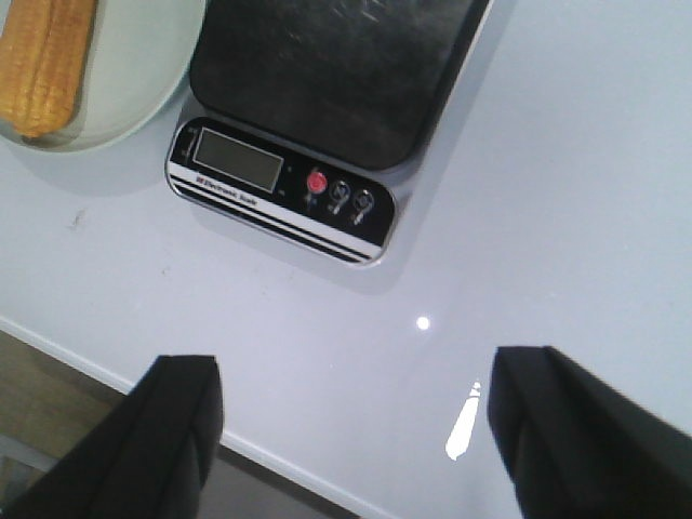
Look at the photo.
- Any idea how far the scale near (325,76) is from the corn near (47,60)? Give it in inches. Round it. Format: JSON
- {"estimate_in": 7}
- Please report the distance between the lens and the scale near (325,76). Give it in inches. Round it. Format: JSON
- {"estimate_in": 11}
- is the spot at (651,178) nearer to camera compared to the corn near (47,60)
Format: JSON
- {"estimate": true}
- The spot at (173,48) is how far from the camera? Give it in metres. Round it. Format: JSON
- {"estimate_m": 0.34}
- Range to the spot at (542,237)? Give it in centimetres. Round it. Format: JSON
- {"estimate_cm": 29}
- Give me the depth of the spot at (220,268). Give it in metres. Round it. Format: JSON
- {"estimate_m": 0.34}
